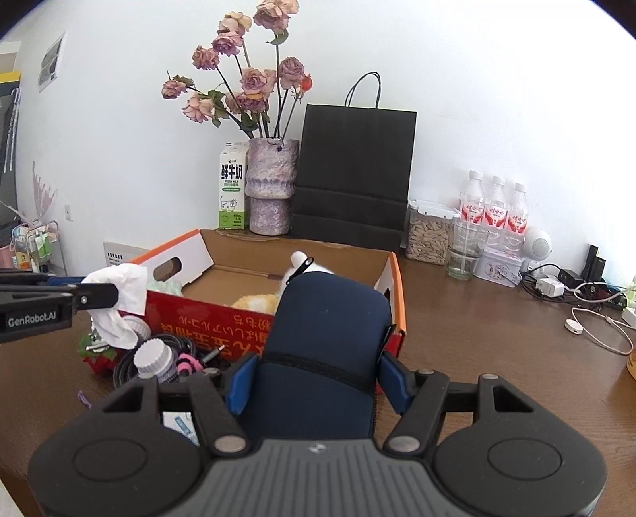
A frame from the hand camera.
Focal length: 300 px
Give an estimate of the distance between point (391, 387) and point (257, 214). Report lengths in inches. 26 in
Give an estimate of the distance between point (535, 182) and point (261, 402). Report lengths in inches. 31 in
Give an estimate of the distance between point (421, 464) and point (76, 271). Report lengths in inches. 73 in
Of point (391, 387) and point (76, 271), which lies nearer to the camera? point (391, 387)
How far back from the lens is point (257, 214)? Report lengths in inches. 28 in
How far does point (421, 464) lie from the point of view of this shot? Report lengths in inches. 2 in
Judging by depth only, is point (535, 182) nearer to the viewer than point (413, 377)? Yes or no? no
